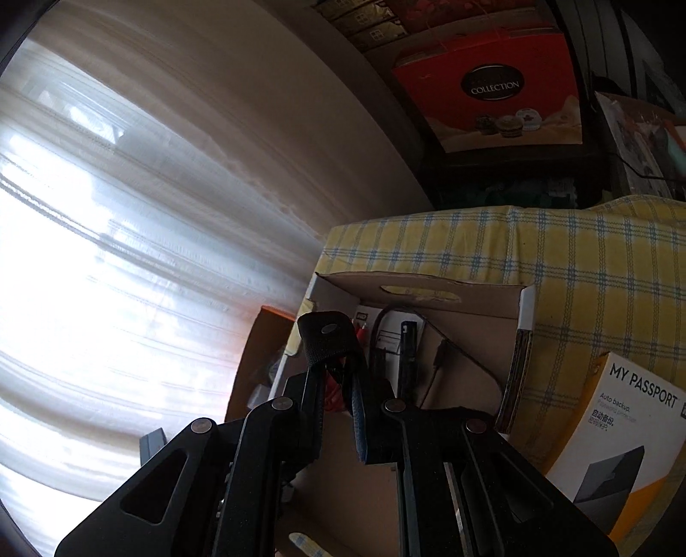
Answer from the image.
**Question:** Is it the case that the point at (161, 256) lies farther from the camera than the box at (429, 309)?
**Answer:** yes

